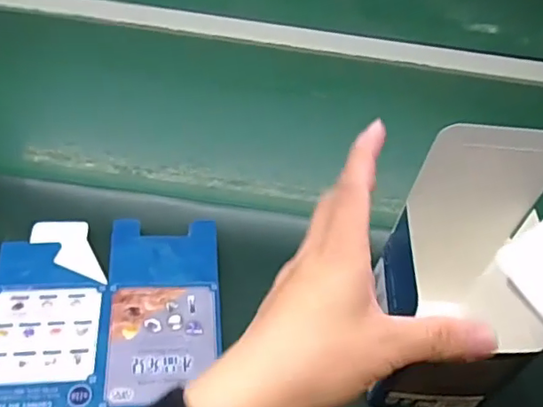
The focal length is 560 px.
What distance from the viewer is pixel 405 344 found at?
24.7cm

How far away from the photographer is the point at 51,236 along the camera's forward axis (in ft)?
1.409

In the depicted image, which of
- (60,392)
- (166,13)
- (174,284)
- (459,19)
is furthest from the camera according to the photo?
(459,19)

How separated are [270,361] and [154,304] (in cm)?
18.7

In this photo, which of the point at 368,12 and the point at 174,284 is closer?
the point at 174,284

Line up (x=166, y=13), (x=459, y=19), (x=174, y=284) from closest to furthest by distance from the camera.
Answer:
(x=174, y=284)
(x=166, y=13)
(x=459, y=19)

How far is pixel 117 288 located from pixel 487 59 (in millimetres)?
472

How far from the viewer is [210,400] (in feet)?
0.742

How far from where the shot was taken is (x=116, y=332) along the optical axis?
38.9cm

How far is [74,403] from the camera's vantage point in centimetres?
36.0

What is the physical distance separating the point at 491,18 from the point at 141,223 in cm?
67.8

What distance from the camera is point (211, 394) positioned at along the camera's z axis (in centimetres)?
22.9

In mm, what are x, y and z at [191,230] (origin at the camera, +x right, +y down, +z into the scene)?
(-64, 22, 449)

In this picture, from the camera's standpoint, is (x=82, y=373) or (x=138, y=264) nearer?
(x=82, y=373)

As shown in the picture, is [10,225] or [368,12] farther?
[368,12]

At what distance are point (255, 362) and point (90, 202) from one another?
0.265 meters

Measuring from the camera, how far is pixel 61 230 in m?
0.434

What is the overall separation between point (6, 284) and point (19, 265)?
16 mm

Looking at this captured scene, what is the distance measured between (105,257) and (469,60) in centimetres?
44.8

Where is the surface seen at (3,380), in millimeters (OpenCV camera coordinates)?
(-170, 112, 362)

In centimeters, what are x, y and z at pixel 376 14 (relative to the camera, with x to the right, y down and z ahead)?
(17.7, -31.9, 93.5)

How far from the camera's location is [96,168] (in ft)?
1.628

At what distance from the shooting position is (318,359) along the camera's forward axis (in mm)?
237
